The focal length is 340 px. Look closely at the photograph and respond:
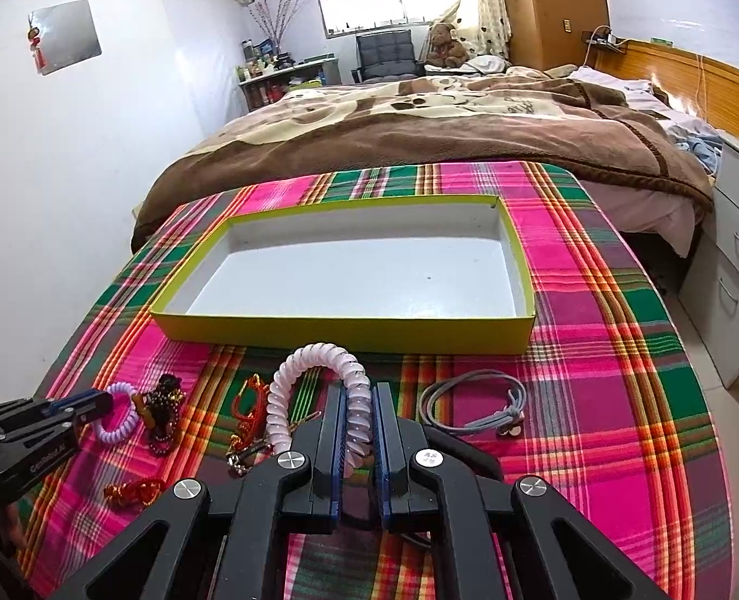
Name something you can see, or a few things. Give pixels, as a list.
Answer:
- pale pink spiral coil bracelet (314, 380)

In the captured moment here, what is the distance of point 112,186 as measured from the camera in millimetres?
1211

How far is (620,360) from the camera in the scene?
170 millimetres

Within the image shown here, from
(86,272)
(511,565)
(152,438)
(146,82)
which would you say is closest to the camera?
(511,565)

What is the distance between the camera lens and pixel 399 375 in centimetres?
19.7

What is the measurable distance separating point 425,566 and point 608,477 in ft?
0.34

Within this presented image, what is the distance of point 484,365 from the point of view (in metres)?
0.19

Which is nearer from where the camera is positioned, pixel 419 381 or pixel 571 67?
pixel 419 381

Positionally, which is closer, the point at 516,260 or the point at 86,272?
the point at 516,260

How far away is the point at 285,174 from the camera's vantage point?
2.451ft

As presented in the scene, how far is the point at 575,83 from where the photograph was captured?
0.94 meters

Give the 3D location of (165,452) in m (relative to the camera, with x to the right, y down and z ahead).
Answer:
(-0.132, 0.098, 0.173)

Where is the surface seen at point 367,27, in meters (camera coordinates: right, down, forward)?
(0.017, -2.352, 2.199)

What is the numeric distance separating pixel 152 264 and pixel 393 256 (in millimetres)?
309

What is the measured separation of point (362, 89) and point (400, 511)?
1.71 meters

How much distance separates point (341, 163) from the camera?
733 millimetres

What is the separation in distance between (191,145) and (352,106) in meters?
1.33

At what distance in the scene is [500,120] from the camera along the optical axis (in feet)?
2.56
